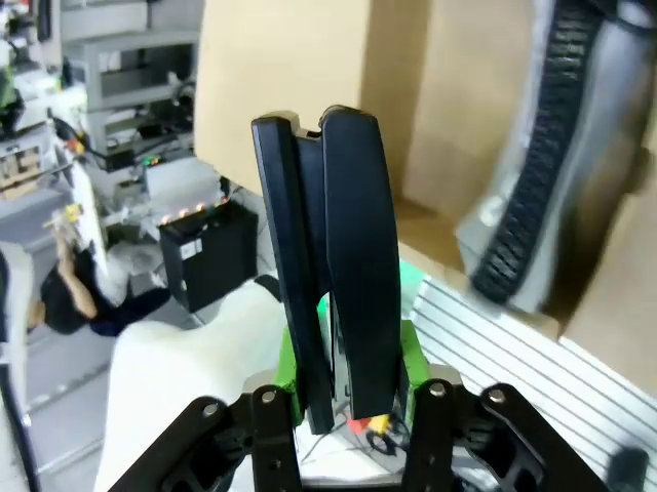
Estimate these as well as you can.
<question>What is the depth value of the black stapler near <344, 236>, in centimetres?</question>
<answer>10.4 centimetres, roughly.</answer>
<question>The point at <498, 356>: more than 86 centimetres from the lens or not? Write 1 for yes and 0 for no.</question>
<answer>0</answer>
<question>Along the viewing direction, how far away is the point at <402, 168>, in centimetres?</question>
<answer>Close to 32.4 centimetres.</answer>
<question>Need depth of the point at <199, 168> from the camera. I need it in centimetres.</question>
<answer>The point at <199, 168> sits about 197.0 centimetres away.</answer>
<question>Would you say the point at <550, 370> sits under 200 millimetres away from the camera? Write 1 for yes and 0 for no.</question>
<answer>0</answer>
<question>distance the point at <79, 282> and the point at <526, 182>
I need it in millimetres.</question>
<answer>I'd say 2486 millimetres.</answer>
